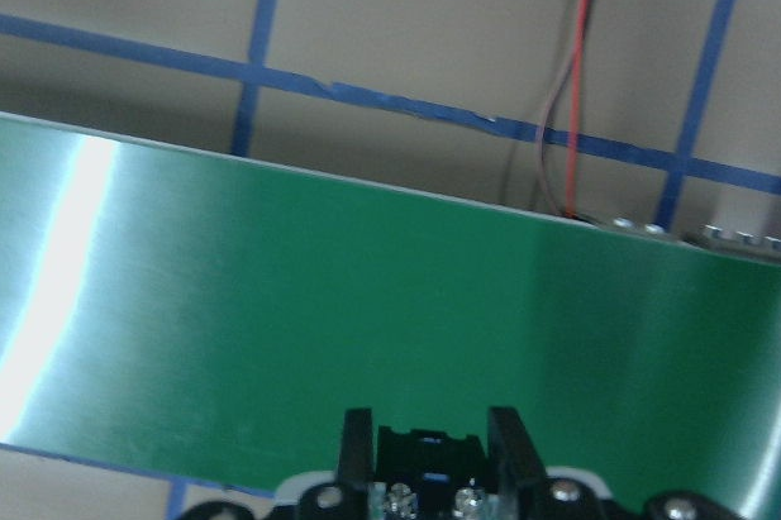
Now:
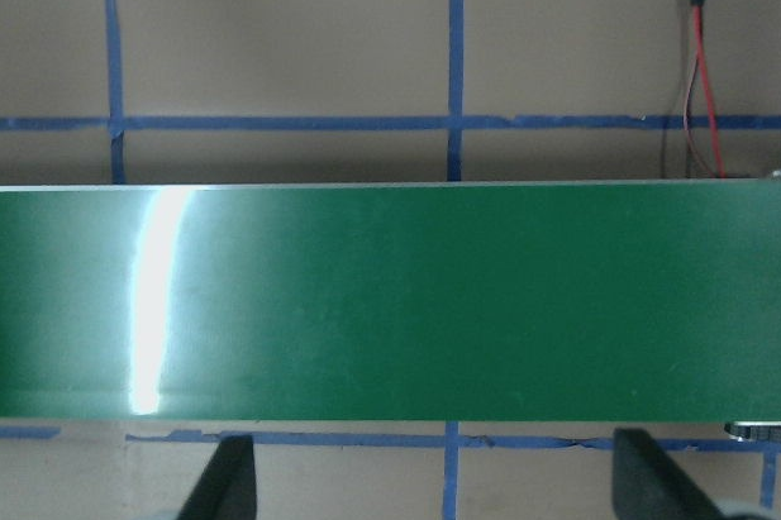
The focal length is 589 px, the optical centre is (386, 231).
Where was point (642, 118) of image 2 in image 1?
[491, 119]
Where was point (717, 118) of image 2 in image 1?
[581, 138]
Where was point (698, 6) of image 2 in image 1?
out of view
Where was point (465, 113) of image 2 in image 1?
[268, 65]
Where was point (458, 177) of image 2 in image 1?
[244, 148]
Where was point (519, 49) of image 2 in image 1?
out of view
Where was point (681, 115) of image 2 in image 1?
[540, 125]
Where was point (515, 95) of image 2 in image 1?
[336, 55]
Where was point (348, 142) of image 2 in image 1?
[108, 70]
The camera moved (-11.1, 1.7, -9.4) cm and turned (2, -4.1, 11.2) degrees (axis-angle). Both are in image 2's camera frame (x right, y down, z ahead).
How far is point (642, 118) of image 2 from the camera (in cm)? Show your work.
Match in image 1: (491, 119)
Lens distortion: small
Without the rotation = (491, 119) rotated by (-2, 4.1, -11.2) degrees = (512, 116)
Parallax in x = 512 - 642 = -130 px
Pixels from centre = 512 - 386 = 126 px
Depth = (focal length * move right - pixels from centre * move ahead) / parallax = (589 * (-11.1) - 126 * (-9.4)) / (-130) = (-6537.9 - (-1184.4)) / (-130) = -5353.5 / (-130) = 41.2 cm
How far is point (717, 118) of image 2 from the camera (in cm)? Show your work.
Match in image 1: (581, 138)
Lens distortion: small
Without the rotation = (581, 138) rotated by (-2, 4.1, -11.2) degrees = (607, 116)
Parallax in x = 607 - 717 = -110 px
Pixels from centre = 607 - 386 = 221 px
Depth = (focal length * move right - pixels from centre * move ahead) / parallax = (589 * (-11.1) - 221 * (-9.4)) / (-110) = (-6537.9 - (-2077.4)) / (-110) = -4460.5 / (-110) = 40.5 cm
